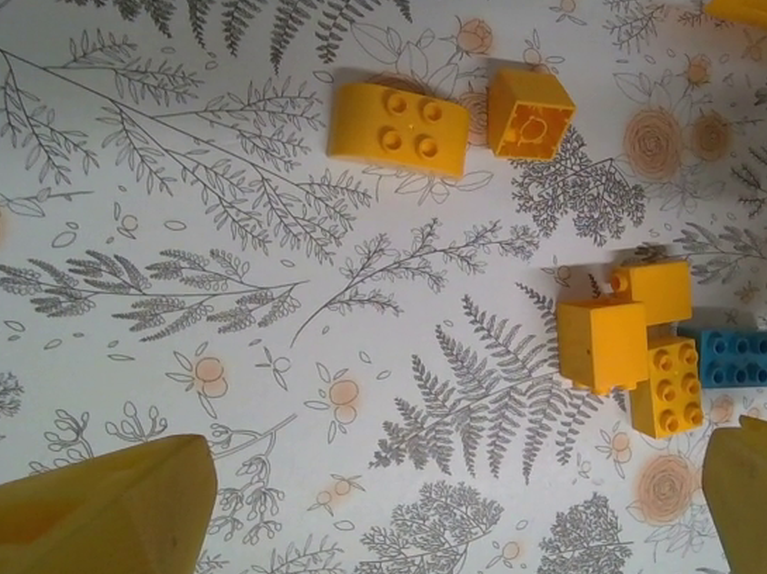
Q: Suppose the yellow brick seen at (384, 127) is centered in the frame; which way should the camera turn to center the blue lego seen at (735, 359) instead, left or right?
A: Right
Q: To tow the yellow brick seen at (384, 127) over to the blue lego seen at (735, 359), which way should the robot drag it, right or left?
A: Right
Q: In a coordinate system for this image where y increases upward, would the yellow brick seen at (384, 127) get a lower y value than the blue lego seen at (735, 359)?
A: No
